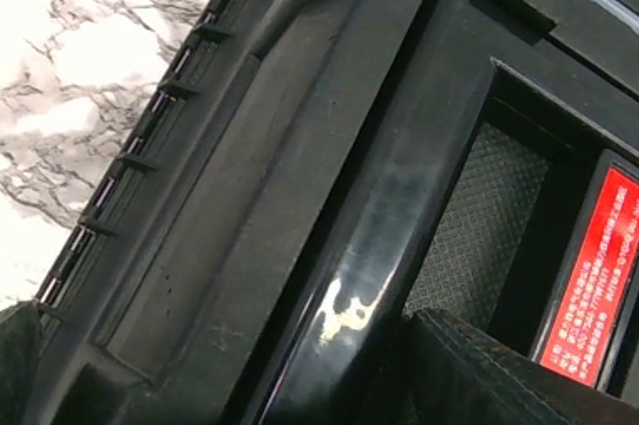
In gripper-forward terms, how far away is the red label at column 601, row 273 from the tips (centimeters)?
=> About 1.2 cm along the axis.
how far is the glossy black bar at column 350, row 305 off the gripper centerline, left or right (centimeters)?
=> Around 2.6 cm to the right.
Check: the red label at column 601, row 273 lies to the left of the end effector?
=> No
